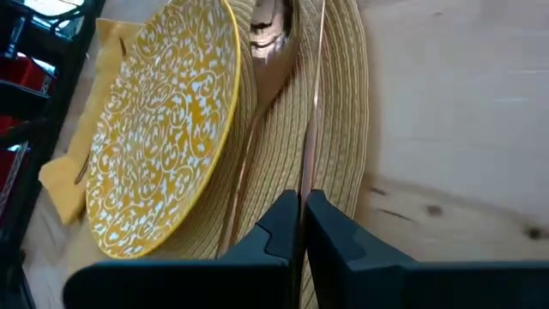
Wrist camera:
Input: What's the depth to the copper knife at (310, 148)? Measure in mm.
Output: 132 mm
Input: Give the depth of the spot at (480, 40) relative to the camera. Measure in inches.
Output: 3.8 in
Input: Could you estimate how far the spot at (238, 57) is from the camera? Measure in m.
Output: 0.156 m
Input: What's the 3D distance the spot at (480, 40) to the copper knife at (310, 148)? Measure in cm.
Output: 7.5 cm
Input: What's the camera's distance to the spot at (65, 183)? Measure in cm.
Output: 34.9 cm
